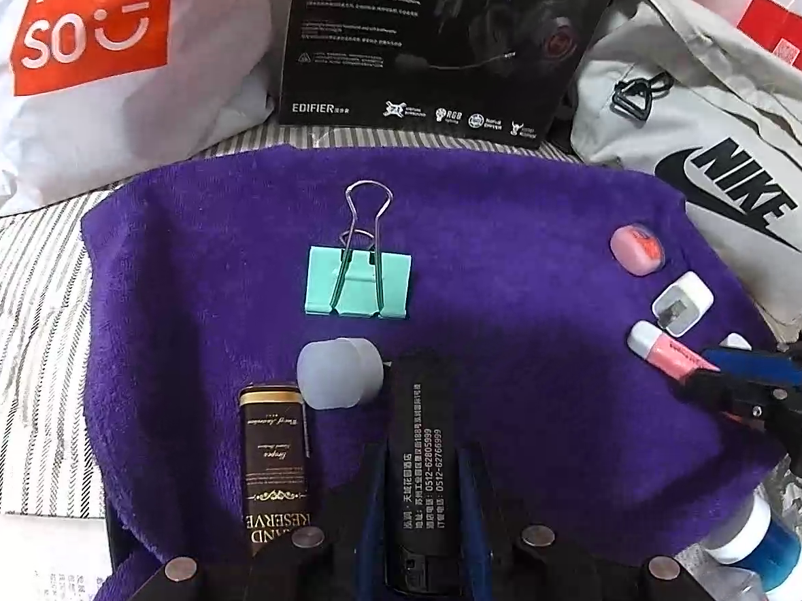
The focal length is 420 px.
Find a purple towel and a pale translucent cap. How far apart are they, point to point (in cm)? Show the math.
Purple towel: at (495, 355), depth ~ 17.3 cm
Pale translucent cap: at (337, 372), depth ~ 12.9 cm
Offset in the image plane ~ 5.8 cm
Depth offset = 17.3 - 12.9 = 4.4 cm
Total distance = sqrt(offset in the image plane**2 + depth offset**2) = sqrt(5.8**2 + 4.4**2) = 7.3 cm
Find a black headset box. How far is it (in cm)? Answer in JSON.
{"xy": [454, 2], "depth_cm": 19.2}
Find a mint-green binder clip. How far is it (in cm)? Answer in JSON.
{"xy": [359, 282], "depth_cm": 16.3}
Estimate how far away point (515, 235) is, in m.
0.22
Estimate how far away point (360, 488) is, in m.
0.10
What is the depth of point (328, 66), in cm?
21.8
